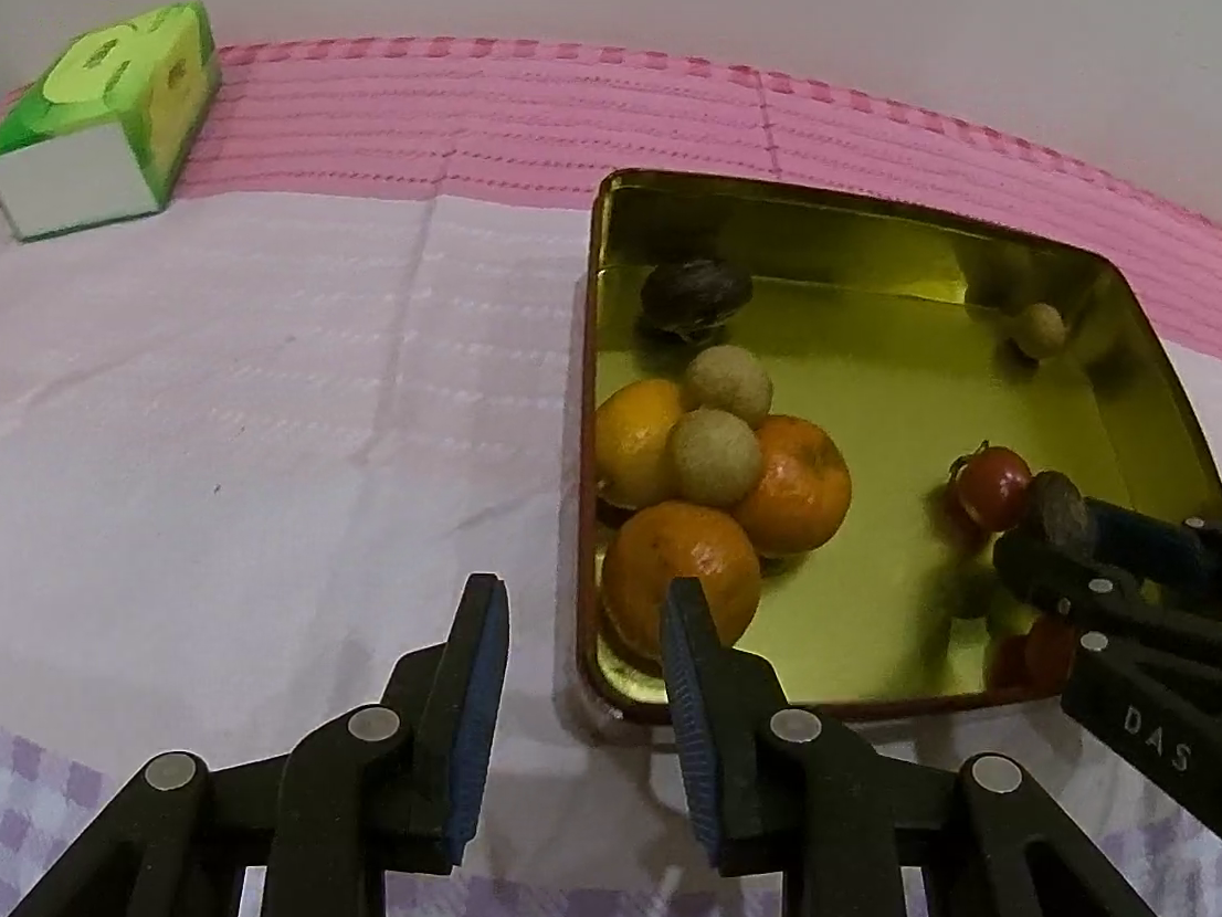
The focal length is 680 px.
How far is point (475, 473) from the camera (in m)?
0.21
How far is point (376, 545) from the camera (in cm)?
19.4
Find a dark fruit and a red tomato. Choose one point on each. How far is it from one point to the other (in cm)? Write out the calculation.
Dark fruit: at (688, 301), depth ≈ 22.6 cm
Red tomato: at (990, 480), depth ≈ 19.4 cm
Difference in the image plane ≈ 11.5 cm
Depth difference = 22.6 − 19.4 = 3.2 cm
Distance = √(difference in the image plane² + depth difference²) = √(11.5² + 3.2²) = 11.9 cm
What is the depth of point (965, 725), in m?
0.17
